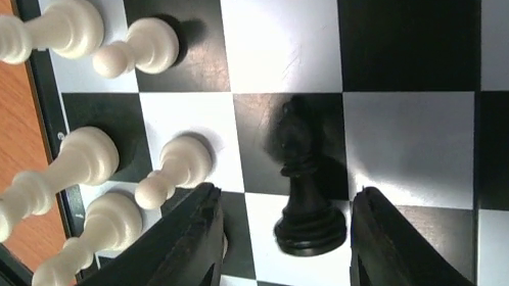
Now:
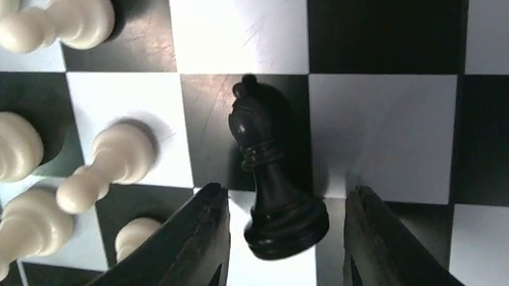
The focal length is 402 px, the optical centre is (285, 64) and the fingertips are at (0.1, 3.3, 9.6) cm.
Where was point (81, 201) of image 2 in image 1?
[154, 201]
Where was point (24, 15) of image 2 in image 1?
[113, 48]
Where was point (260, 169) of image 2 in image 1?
[294, 178]
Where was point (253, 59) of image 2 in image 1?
[294, 80]
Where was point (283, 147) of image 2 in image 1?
[319, 162]
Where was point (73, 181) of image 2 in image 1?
[147, 183]
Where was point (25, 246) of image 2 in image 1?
[105, 240]
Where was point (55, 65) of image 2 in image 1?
[130, 87]
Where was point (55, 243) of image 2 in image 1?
[128, 239]
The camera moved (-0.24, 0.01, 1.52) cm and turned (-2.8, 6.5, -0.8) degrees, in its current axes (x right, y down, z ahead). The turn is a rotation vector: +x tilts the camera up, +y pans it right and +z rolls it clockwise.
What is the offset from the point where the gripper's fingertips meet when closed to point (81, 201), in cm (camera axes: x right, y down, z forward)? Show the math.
Match in image 1: (154, 201)
Lens distortion: small, but the point shifts too little to triangulate reliably
Depth ≈ 8.4 cm
Right of the camera = (x - centre x) * depth / focal length = (81 - 285) * 8.4 / 402 = -4.3 cm
Down from the camera = (y - centre y) * depth / focal length = (201 - 64) * 8.4 / 402 = 2.9 cm
From the fingertips = (right, down, depth) - fingertips = (-4.3, 2.9, 8.4) - (0.1, 3.3, 9.6) = (-4.4, -0.4, -1.2) cm
Between the fingers? maybe
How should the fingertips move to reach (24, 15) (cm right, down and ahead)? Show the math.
Match in image 1: (113, 48)
Lens distortion: small
Without the rotation = (113, 48) rotated by (2.8, -6.5, 0.8) degrees = (56, 24)
Parallax in x = 56 - 24 = 32 px
Pixels from centre = 56 - 285 = -229 px
Depth = (focal length * move right - pixels from centre * move ahead) / parallax = (402 * (-0.24) - (-229) * 1.52) / 32 = (-96.48 - (-348.08)) / 32 = 251.6 / 32 = 7.9 cm
Right of the camera = (x - centre x) * depth / focal length = (24 - 285) * 7.9 / 402 = -5.1 cm
Down from the camera = (y - centre y) * depth / focal length = (15 - 64) * 7.9 / 402 = -1.0 cm
From the fingertips = (right, down, depth) - fingertips = (-5.1, -1.0, 7.9) - (0.1, 3.3, 9.6) = (-5.2, -4.3, -1.7) cm
Between the fingers? no
